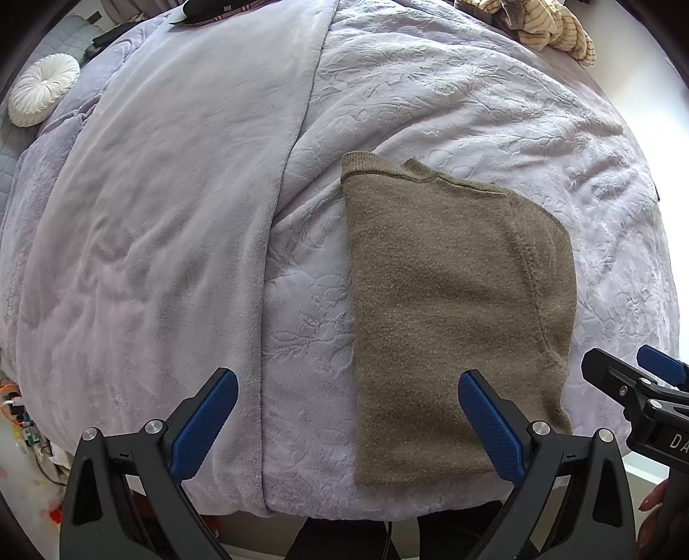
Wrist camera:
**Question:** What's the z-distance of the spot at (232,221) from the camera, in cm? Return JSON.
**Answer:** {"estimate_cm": 23.4}

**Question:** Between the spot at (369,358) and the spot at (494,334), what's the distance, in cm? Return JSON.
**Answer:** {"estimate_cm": 10.1}

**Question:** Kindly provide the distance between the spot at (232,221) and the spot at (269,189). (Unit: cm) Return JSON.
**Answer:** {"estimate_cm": 4.8}

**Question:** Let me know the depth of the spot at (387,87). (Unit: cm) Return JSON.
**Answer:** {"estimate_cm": 24.7}

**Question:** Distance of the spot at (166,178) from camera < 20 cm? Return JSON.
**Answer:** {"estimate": false}

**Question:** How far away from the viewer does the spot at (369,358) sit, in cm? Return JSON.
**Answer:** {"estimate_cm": 18.7}

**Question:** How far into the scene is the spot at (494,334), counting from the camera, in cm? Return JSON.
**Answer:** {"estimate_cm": 18.4}

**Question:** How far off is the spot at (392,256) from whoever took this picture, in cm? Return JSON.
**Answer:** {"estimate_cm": 20.1}

